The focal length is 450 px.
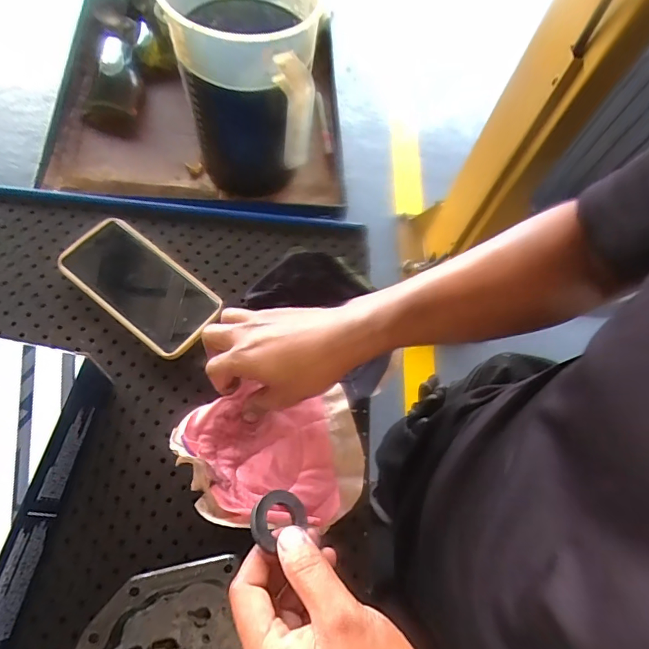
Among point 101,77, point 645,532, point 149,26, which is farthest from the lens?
point 149,26

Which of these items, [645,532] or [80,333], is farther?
[80,333]

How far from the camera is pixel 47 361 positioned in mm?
353

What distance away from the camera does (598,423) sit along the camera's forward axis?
0.239 meters

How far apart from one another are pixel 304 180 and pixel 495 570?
0.598 meters

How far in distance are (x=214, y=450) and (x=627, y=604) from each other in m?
0.307

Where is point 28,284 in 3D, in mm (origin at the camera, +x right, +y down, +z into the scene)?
(-304, -41, 462)

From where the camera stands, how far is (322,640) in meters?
0.226

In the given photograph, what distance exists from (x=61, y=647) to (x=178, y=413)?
195mm

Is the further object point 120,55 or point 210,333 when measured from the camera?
point 120,55

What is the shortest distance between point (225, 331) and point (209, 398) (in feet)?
0.262

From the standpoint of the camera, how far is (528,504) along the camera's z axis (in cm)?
28.9

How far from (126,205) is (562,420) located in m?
0.483

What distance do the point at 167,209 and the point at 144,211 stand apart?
0.083 feet

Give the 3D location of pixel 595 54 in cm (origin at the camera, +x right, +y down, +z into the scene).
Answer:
(46.1, -46.0, 76.4)

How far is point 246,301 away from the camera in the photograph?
1.536 feet

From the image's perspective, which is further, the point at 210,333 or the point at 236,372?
the point at 210,333

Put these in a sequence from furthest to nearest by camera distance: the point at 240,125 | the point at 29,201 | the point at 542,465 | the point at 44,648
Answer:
the point at 240,125 > the point at 29,201 > the point at 44,648 > the point at 542,465

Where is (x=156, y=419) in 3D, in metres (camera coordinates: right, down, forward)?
(-0.158, 0.089, 0.425)

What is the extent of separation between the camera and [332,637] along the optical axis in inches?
8.88

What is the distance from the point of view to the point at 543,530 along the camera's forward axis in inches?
10.81

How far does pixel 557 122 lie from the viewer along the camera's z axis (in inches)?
35.17

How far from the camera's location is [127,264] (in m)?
0.468
